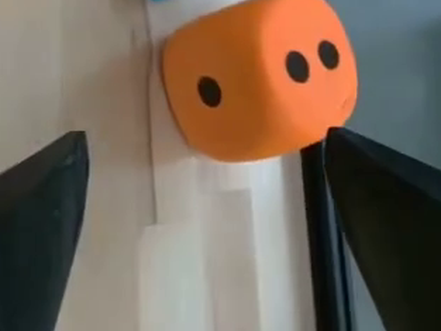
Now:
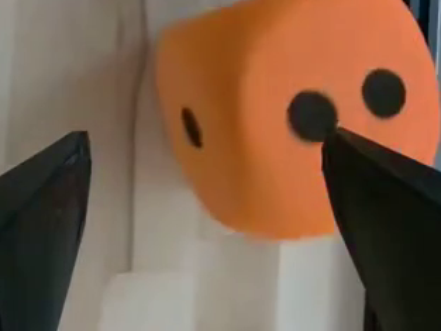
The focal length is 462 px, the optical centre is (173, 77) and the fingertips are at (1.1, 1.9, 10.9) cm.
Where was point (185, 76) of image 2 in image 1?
[202, 53]
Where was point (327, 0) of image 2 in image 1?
out of view
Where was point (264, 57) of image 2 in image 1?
[267, 30]
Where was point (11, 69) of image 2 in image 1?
[60, 63]
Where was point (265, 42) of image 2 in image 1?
[266, 22]
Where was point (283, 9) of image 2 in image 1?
[269, 2]
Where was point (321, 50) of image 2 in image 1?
[295, 27]
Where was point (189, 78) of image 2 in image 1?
[207, 53]
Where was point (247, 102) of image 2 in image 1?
[263, 57]
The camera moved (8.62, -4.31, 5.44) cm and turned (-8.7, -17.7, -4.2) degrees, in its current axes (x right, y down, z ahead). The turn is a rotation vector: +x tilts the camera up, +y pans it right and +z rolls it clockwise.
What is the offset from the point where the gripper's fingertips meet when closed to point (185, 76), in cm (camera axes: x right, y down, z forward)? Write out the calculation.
Match in image 1: (202, 53)
Lens distortion: small
With the camera's turn undone = (202, 53) rotated by (8.7, 17.7, 4.2) degrees = (360, -15)
Shift in x = 360 - 185 = 175 px
Pixels from centre = 360 - 173 = 187 px
Depth = (focal length * move right - pixels from centre * move ahead) / shift = (462 * 8.62 - 187 * 5.44) / 175 = (3982.44 - 1017.28) / 175 = 2965.16 / 175 = 16.9 cm
Right of the camera = (x - centre x) * depth / focal length = (185 - 173) * 16.9 / 462 = 0.4 cm
Down from the camera = (y - centre y) * depth / focal length = (76 - 77) * 16.9 / 462 = 0.0 cm
Offset = (right, down, depth) - fingertips = (0.4, 0.0, 16.9) - (1.1, 1.9, 10.9) = (-0.7, -1.9, 6.0) cm
Between the fingers? no
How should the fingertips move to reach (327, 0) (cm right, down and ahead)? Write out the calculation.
Match in image 1: out of view, so can't triangulate
Depth by eye: about 14.7 cm
Right of the camera = (x - centre x) * depth / focal length = (327 - 173) * 14.7 / 462 = 4.9 cm
Down from the camera = (y - centre y) * depth / focal length = (0 - 77) * 14.7 / 462 = -2.4 cm
Offset = (right, down, depth) - fingertips = (4.9, -2.4, 14.7) - (1.1, 1.9, 10.9) = (3.8, -4.3, 3.8) cm
Between the fingers? no
